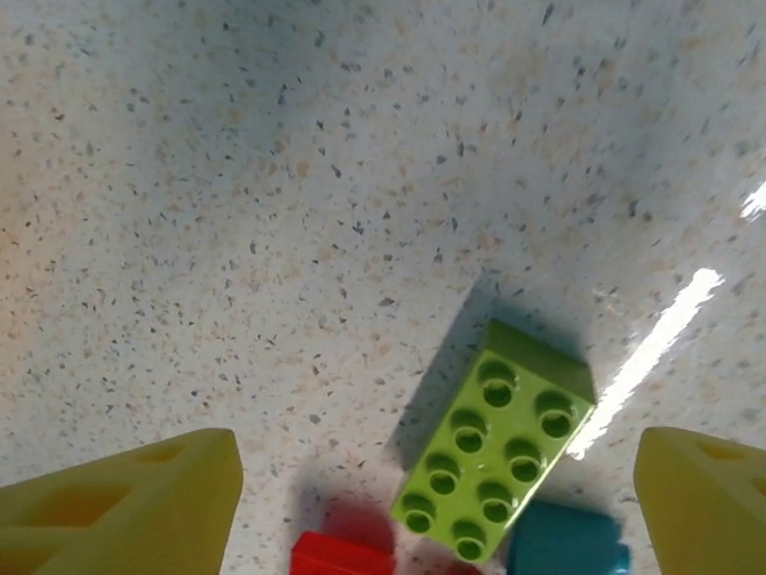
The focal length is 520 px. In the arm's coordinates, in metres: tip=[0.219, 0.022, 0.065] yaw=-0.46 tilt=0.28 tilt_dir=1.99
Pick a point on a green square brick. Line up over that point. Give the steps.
Green square brick: at (526, 398)
Where the gripper would land: (472, 346)
Offset right in the picture ≈ 0.014 m
Offset up in the picture ≈ -0.011 m
Picture right, in the arm's axes = (cos(yaw), sin(yaw)) = (cos(-0.46), sin(-0.46)) = (0.896, -0.444)
Picture up, in the arm's axes = (-sin(yaw), cos(yaw)) = (0.444, 0.896)
Move = offset right * picture right + offset up * picture up = 0.014 * (0.896, -0.444) + (-0.011) * (0.444, 0.896) = (0.008, -0.016) m
Goal = tip + move = (0.219, 0.022) + (0.008, -0.016) = (0.227, 0.006) m
Distance to move = sqrt(0.008^2 + (-0.016)^2) = 0.018 m
Lined up already (within 0.02 m)? 0.018 < 0.02, so yes
